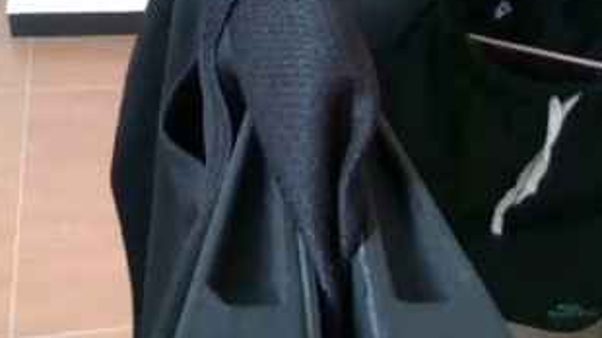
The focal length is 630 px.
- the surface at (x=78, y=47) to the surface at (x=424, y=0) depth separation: 1294 mm
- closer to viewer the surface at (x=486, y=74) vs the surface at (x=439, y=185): the surface at (x=486, y=74)
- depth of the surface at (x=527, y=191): 613 mm
